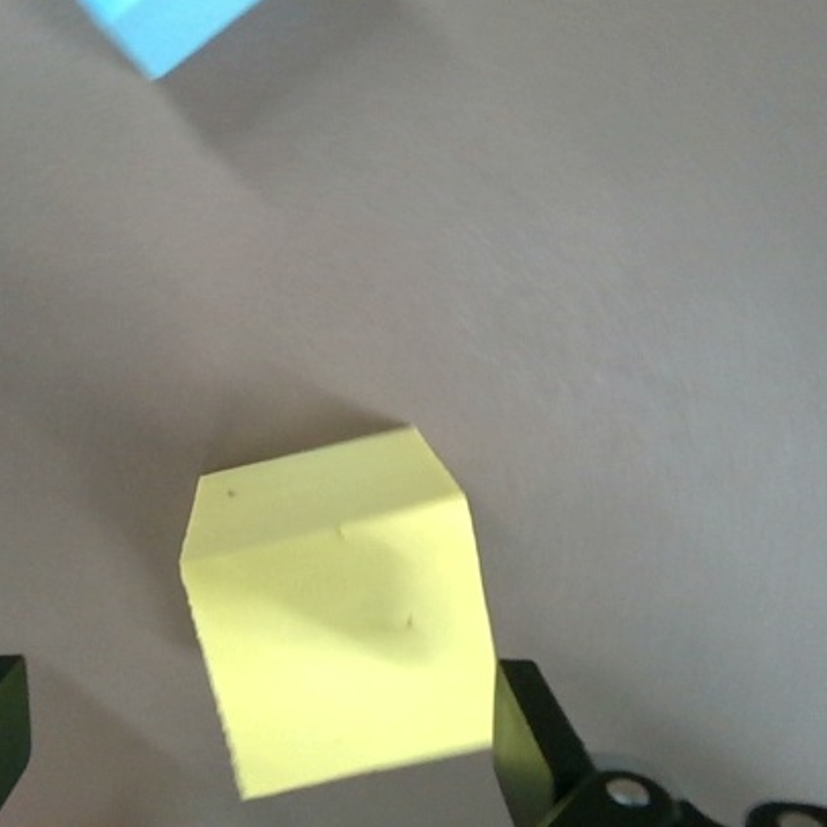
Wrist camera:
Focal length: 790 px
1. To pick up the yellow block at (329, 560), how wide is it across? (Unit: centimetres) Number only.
6.1
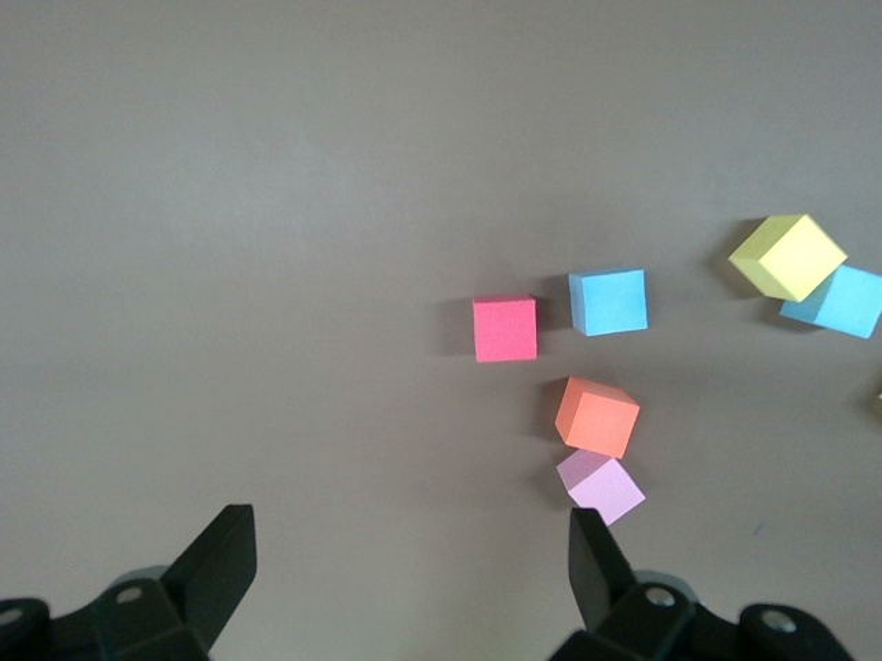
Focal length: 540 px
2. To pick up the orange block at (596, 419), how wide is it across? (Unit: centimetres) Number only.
7.9
